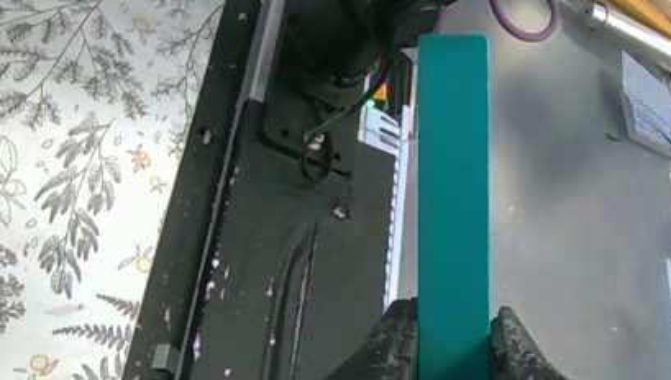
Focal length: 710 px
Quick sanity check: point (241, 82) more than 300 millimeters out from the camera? Yep.
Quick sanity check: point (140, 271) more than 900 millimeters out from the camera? Nope.
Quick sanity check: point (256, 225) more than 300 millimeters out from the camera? Yep.
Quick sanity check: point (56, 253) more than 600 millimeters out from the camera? Nope.
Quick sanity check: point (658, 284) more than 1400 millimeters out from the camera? Nope.
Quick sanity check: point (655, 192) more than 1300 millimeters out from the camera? Nope.
